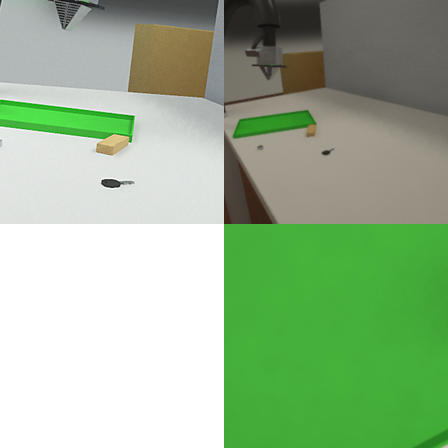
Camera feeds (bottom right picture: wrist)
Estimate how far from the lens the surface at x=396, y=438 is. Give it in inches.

11.4

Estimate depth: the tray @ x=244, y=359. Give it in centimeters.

26.0

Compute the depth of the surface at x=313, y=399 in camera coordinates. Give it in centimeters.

27.3

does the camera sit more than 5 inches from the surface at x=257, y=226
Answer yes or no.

Yes

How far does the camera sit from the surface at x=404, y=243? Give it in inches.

10.4

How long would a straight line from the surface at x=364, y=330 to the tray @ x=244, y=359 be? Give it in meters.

0.068

